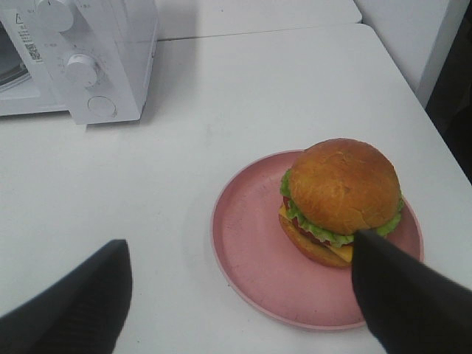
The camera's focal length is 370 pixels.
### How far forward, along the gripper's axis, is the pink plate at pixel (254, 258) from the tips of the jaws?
226 millimeters

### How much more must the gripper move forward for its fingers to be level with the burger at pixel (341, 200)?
191 millimeters

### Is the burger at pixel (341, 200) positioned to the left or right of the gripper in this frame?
right

